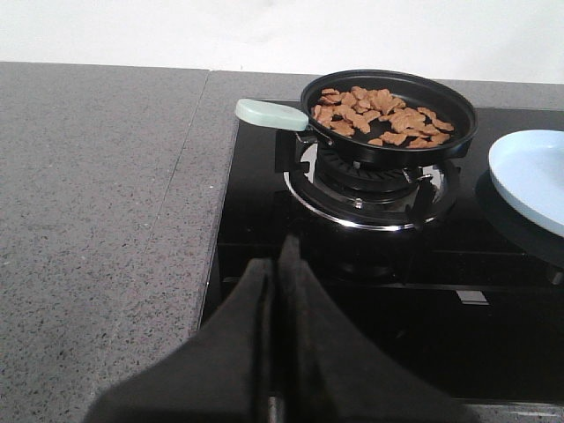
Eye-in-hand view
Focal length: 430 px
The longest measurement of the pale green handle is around 60mm.
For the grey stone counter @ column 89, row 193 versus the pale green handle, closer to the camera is the pale green handle.
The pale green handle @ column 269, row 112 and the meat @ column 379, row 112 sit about 160mm from each other.
